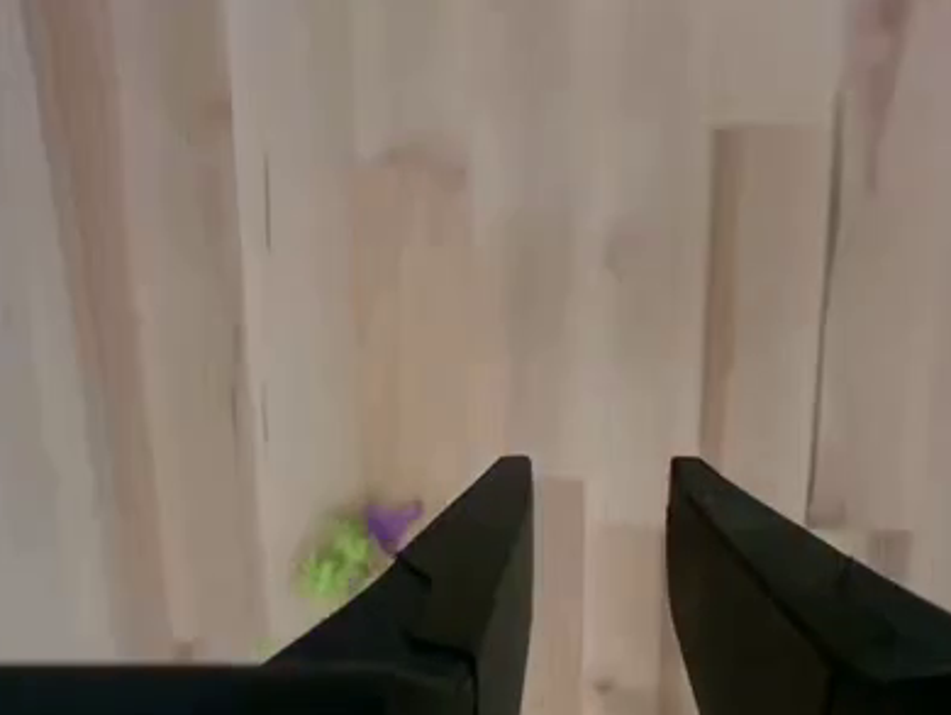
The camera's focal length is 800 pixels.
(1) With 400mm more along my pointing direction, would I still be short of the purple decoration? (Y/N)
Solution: N
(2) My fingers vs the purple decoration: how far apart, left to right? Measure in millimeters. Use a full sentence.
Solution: Seen from the wrist camera, the purple decoration is offset from the fingertips by 72mm to the left.
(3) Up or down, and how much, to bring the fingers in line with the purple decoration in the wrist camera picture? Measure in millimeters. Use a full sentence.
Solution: The up/down move of the end effector in its own frame that lines it up with the purple decoration is 115mm down.
